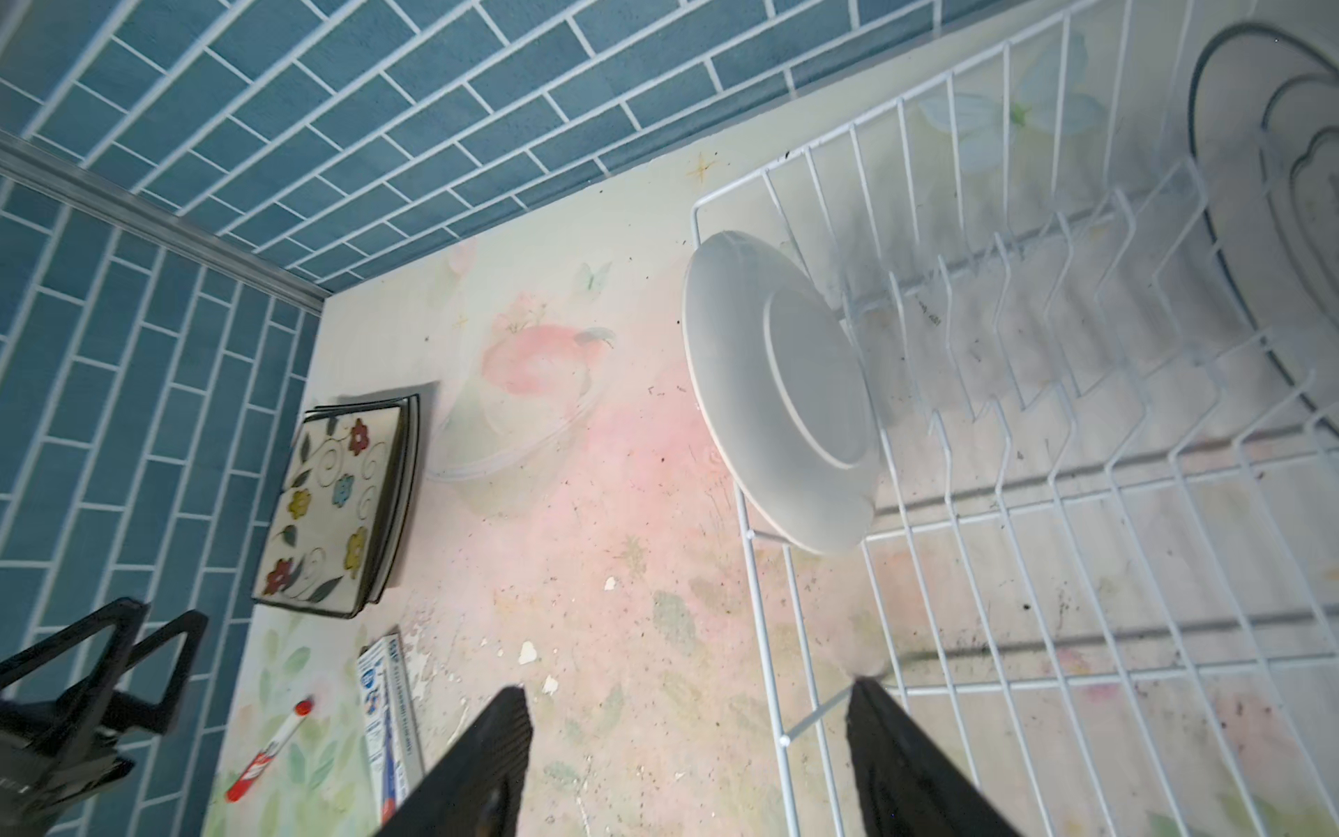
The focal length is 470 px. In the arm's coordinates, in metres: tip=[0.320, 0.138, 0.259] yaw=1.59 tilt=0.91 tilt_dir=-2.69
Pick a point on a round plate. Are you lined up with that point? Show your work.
Round plate: pixel (783, 391)
Spot straight below the gripper: (860, 642)
Gap right in the image ≈ -0.002 m
Gap up in the image ≈ 0.112 m
Image right, in the arm's axes = (cos(yaw), sin(yaw)) = (cos(1.59), sin(1.59)) = (-0.019, 1.000)
Image up, in the arm's axes = (-sin(yaw), cos(yaw)) = (-1.000, -0.019)
Move = gap right · image right + gap up · image up = -0.002 · (-0.019, 1.000) + 0.112 · (-1.000, -0.019) = (-0.112, -0.004) m
Target = tip + move = (0.320, 0.138) + (-0.112, -0.004) = (0.208, 0.134) m
Length of the move = √((-0.112)² + (-0.004)²) = 0.112 m
Lined up (within 0.02 m)? 0.112 ≥ 0.02, so no
